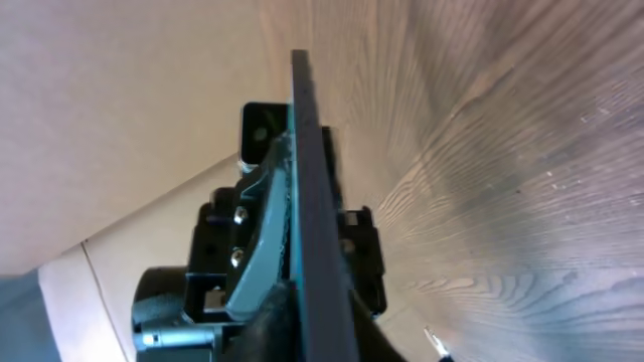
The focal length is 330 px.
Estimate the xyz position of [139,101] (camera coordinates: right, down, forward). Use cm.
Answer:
(-31.6, -13.8, 57.1)

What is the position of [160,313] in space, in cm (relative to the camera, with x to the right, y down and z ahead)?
(-10.1, 8.5, 20.7)

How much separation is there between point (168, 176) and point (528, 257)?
781 mm

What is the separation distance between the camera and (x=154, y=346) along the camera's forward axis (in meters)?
0.210

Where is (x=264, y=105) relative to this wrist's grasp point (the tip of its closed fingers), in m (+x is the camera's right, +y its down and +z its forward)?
(-0.035, -0.082, 0.112)

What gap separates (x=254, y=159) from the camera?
202mm

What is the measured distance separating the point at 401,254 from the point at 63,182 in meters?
0.676

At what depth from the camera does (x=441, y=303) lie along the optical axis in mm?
622

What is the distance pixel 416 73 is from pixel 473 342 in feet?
1.751

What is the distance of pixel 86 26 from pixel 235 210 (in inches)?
16.63

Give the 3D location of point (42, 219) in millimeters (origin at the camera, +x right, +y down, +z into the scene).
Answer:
(-574, 83, 672)

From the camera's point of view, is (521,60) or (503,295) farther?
(503,295)

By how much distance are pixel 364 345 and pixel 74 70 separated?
562mm

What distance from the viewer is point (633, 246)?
21.1 centimetres

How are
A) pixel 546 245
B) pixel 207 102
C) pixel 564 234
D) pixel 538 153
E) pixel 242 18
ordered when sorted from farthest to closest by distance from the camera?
pixel 207 102 > pixel 242 18 > pixel 546 245 > pixel 564 234 > pixel 538 153

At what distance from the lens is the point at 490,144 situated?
0.877 feet

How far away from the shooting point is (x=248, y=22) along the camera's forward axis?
1.861ft

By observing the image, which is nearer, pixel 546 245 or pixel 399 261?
pixel 546 245

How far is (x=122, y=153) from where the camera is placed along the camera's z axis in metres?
0.654

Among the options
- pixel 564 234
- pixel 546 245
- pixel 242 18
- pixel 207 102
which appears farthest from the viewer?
pixel 207 102

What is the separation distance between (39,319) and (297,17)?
3.494 ft

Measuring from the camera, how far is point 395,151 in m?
0.418

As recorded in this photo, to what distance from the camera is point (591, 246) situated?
0.240 metres

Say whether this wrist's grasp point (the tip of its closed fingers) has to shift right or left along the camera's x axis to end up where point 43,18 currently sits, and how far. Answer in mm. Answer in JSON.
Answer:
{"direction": "left", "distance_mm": 327}

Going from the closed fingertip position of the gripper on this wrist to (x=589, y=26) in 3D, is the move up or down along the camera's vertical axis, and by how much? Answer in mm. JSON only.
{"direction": "up", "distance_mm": 111}

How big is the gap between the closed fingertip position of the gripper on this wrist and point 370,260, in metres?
0.094
